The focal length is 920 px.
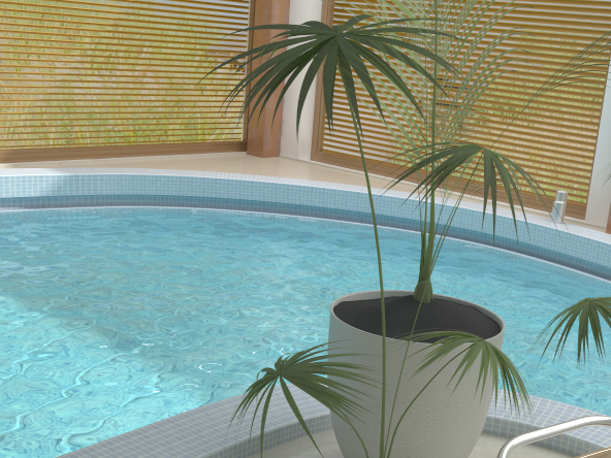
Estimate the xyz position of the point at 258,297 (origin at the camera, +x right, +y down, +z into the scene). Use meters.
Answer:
(-0.33, 0.49, 6.59)

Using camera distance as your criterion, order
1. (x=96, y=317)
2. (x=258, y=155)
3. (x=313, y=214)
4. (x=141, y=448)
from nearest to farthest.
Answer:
(x=141, y=448), (x=96, y=317), (x=313, y=214), (x=258, y=155)

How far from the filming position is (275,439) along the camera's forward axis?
12.1ft

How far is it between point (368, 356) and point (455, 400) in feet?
1.13

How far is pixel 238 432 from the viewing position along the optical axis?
360cm

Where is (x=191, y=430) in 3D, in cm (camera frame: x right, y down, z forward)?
(-45, 79, 360)

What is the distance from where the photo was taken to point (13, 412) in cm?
445

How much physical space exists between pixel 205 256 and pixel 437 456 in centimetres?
462

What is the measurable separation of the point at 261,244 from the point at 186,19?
4.28m

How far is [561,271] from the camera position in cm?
805

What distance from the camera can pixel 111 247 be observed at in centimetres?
770

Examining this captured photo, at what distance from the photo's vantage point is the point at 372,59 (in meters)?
2.05

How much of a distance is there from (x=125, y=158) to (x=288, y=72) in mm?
8664

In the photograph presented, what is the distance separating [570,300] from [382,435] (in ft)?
16.2

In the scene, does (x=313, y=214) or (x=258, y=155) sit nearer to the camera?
(x=313, y=214)

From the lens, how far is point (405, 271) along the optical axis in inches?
300

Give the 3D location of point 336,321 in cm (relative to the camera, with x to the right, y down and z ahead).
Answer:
(11, 33, 329)

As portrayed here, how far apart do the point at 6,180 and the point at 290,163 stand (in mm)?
3759

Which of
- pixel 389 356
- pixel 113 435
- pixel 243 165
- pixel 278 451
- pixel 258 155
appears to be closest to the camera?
pixel 389 356

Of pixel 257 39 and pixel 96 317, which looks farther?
pixel 257 39

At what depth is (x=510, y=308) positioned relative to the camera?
678 centimetres

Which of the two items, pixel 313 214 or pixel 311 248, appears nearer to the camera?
pixel 311 248

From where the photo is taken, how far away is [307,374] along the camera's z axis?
246cm
